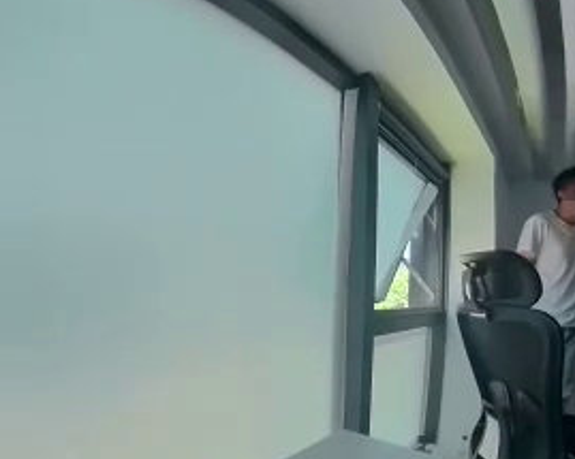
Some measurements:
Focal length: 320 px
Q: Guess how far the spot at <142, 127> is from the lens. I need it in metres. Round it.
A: About 0.67m
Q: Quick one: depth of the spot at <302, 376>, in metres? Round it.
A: About 0.90m
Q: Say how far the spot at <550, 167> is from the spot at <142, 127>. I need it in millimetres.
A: About 2638mm
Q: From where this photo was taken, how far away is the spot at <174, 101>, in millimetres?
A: About 729mm
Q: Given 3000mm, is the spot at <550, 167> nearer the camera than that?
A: Yep
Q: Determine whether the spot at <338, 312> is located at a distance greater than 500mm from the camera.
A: Yep
